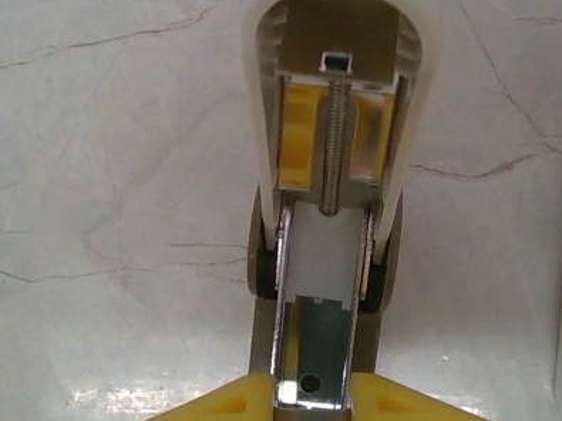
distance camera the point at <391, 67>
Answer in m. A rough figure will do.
approx. 0.06 m
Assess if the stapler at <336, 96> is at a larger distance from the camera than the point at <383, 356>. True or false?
false
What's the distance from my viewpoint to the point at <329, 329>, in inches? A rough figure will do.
approx. 4 in
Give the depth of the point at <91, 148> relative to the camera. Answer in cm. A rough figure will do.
approx. 13 cm
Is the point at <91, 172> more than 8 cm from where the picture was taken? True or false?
true
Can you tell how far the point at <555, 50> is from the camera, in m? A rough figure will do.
approx. 0.11 m
